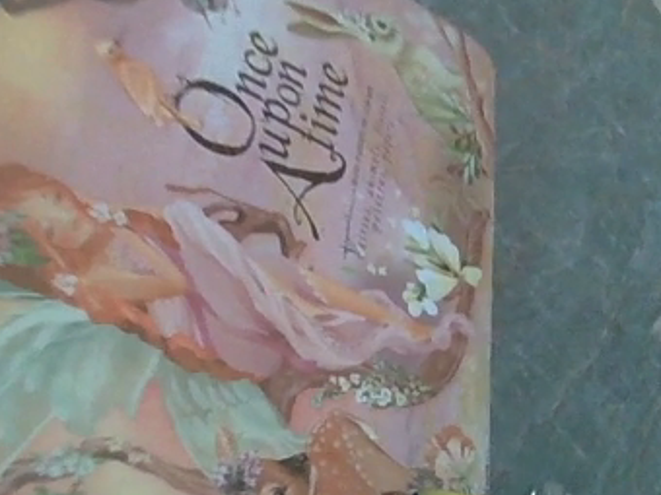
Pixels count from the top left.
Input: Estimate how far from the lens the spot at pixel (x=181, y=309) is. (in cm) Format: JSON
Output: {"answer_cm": 19.5}
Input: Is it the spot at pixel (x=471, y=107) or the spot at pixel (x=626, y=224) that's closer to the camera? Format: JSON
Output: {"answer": "spot at pixel (x=471, y=107)"}
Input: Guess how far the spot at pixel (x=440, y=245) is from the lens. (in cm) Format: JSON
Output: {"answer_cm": 26.0}
